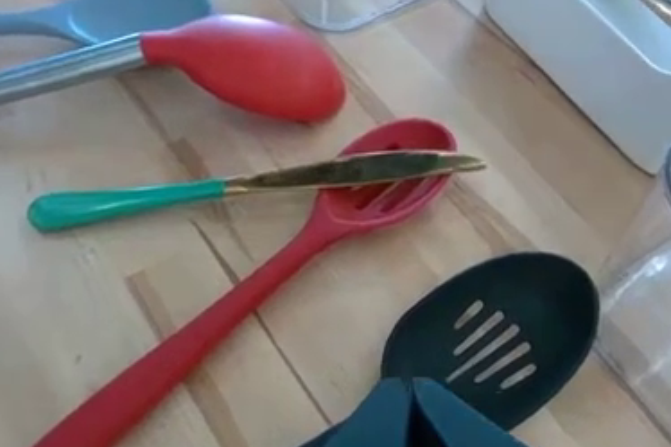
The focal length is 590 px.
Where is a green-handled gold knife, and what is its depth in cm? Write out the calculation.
Pixel: (65, 210)
Endpoints: (27, 216), (457, 153)
Apparent size = sqrt((457 - 27)^2 + (216 - 153)^2) = 435 px
Real size ≈ 21.7 cm
Distance from the camera = focal length * real size / apparent size = 590 * 21.7 / 435 = 29.4 cm
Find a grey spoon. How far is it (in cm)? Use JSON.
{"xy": [88, 18], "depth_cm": 33.4}
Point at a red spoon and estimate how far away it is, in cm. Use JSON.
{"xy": [352, 212], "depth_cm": 29.0}
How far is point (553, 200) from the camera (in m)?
0.319
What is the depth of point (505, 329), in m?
0.271
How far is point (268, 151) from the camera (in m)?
0.322
